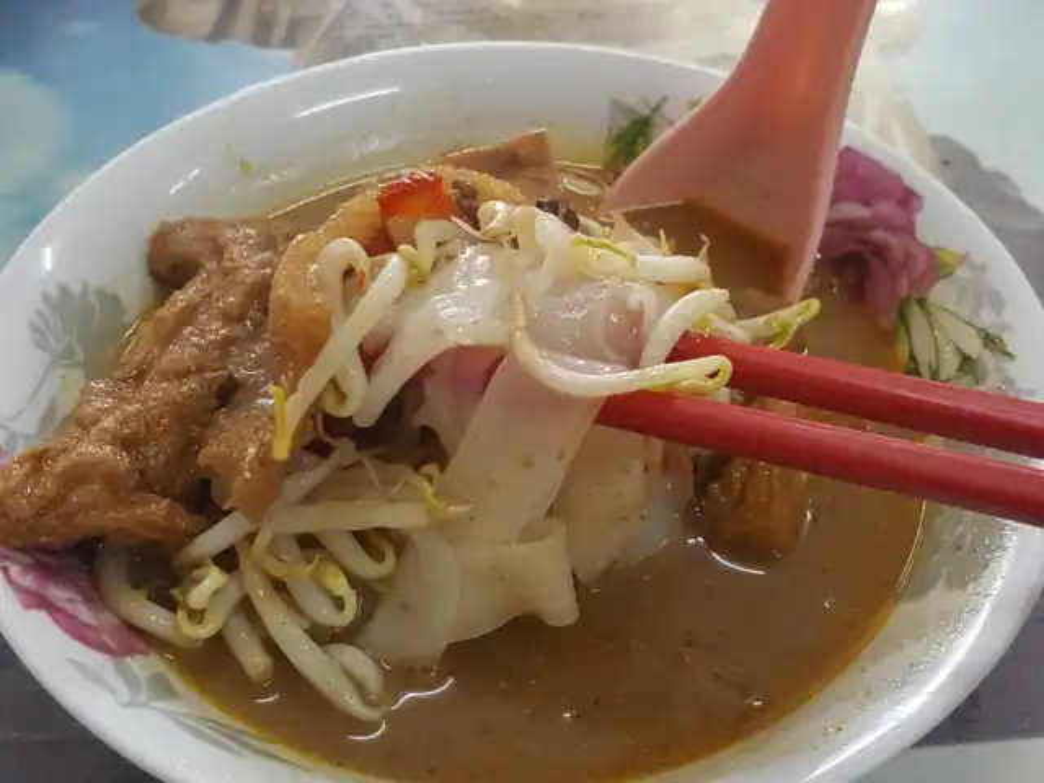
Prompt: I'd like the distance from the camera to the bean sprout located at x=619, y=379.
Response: 29.2 cm

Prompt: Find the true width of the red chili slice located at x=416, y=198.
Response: 0.9 cm

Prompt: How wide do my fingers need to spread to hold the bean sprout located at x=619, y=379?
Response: 0.4 cm

